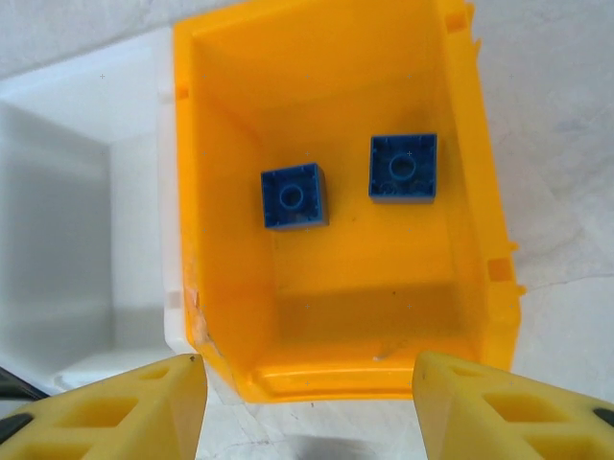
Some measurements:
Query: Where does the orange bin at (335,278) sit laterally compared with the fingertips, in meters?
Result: 0.016 m to the right.
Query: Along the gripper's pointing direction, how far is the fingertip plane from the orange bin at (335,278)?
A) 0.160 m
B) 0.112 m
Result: B
